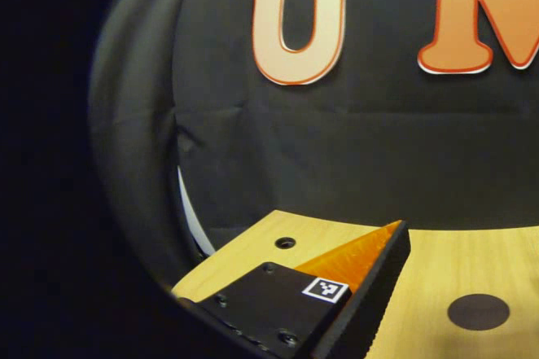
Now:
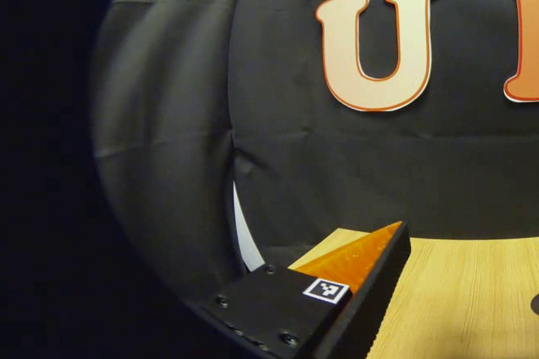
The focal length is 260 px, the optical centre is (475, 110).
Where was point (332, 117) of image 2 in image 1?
[261, 92]
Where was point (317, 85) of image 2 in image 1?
[249, 59]
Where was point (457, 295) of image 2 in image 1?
hidden
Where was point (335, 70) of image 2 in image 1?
[262, 43]
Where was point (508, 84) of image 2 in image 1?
[423, 53]
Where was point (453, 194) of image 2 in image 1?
[371, 177]
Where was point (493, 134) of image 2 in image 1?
[408, 111]
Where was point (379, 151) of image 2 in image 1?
[299, 128]
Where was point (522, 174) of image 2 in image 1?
[443, 158]
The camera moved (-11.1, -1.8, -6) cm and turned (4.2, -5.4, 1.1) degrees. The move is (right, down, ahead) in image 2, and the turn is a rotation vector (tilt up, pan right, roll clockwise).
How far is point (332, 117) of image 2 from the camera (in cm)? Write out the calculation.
In image 1: (261, 92)
Lens distortion: too large to triangulate
Depth ≈ 54.6 cm
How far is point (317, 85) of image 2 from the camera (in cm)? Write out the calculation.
In image 1: (249, 59)
Lens distortion: too large to triangulate
Depth ≈ 54.2 cm
